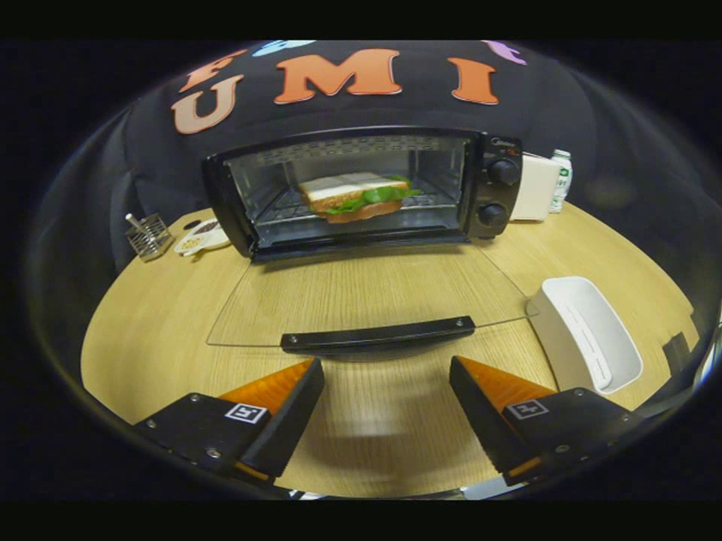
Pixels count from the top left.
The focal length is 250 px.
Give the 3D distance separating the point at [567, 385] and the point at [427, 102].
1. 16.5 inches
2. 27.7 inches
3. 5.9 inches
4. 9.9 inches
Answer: 2. 27.7 inches
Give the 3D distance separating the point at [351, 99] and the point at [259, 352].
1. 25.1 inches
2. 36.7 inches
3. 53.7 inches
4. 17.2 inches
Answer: 1. 25.1 inches
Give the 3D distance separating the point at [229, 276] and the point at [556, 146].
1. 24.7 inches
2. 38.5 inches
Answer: 2. 38.5 inches
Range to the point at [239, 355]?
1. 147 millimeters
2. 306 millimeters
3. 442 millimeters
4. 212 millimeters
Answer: 4. 212 millimeters
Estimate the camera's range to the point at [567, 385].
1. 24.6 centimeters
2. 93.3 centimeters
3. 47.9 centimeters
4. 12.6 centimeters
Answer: 4. 12.6 centimeters
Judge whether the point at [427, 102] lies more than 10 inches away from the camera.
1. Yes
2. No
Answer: 1. Yes
